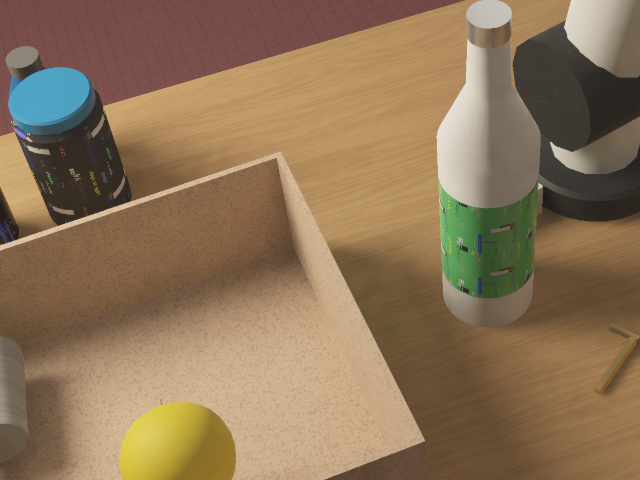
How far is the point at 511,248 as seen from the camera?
2.966 feet

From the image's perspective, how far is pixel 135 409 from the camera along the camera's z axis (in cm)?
95.9

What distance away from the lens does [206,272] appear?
1035mm

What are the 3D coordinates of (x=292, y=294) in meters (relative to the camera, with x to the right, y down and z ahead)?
(-0.024, 0.048, 1.019)

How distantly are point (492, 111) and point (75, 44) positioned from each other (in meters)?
1.601

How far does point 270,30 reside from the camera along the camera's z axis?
88.10 inches

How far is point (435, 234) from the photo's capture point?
1050mm

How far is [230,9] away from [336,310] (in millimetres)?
1467

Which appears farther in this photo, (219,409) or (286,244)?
(286,244)

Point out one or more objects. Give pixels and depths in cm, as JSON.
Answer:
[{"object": "bottle", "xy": [488, 181], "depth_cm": 84.3}, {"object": "jar", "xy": [68, 144], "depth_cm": 100.6}]

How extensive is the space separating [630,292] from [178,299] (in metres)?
0.389

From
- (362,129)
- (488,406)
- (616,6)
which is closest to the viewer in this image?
(616,6)

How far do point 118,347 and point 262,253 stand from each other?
0.151 meters

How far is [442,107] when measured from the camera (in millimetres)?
1155

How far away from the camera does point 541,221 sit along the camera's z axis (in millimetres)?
1047

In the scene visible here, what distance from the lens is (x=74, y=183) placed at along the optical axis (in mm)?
1040

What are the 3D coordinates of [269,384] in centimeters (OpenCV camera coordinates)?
(-4.2, 11.9, 96.1)

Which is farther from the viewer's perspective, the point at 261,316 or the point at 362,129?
the point at 362,129
